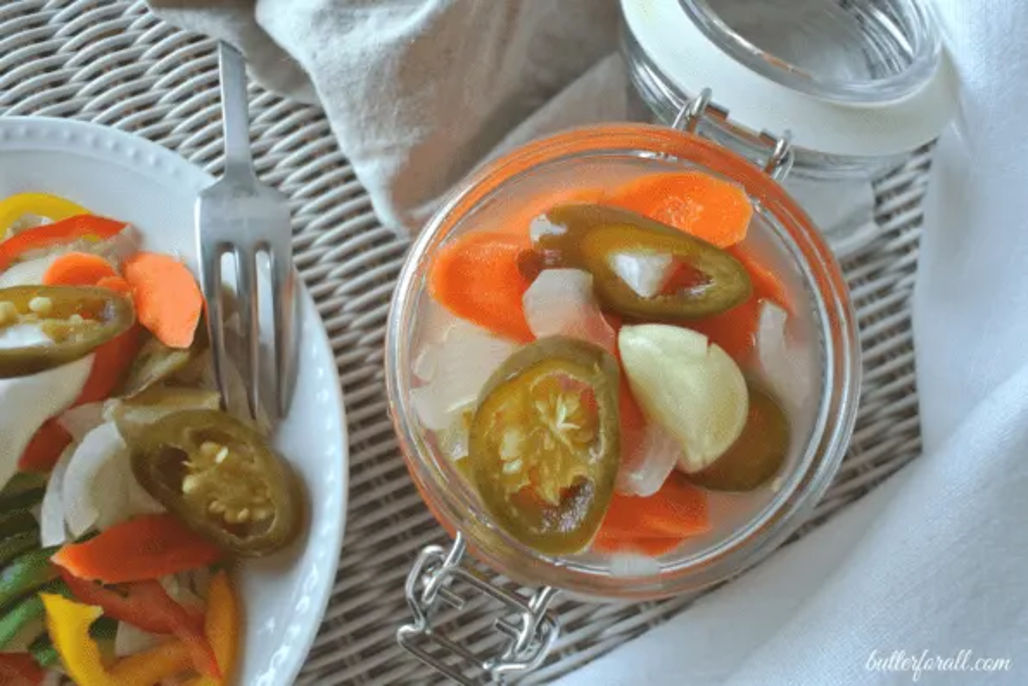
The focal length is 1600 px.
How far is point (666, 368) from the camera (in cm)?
33.0
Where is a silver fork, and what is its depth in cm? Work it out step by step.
Position in the image: (247, 237)
Edges: (223, 44), (258, 413)
Span in pixels = sqrt((258 - 223)^2 + (413 - 44)^2) = 371 px
Actual span ≈ 8.7 cm
Distance = focal length * actual span / span in pixels = 1600 * 8.7 / 371 = 37.5 cm
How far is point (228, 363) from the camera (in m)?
0.376
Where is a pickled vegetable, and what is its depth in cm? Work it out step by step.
Position in the image: (641, 241)
Edges: (534, 225), (747, 298)
Span in pixels = sqrt((747 - 534)^2 + (298 - 225)^2) = 225 px
Actual span ≈ 4.7 cm
Distance = focal length * actual span / span in pixels = 1600 * 4.7 / 225 = 33.4 cm
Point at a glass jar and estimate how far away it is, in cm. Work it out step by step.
Position in the image: (733, 514)
Edges: (453, 674), (774, 146)
Span in pixels = sqrt((774 - 453)^2 + (674 - 146)^2) = 618 px
Actual span ≈ 14.0 cm
Distance = focal length * actual span / span in pixels = 1600 * 14.0 / 618 = 36.2 cm
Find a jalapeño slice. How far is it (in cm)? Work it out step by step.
Position in the image: (548, 443)
Edges: (539, 550), (558, 337)
Span in pixels = sqrt((558 - 539)^2 + (550 - 337)^2) = 214 px
Actual span ≈ 4.3 cm
Distance = focal length * actual span / span in pixels = 1600 * 4.3 / 214 = 32.1 cm
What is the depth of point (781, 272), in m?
0.369
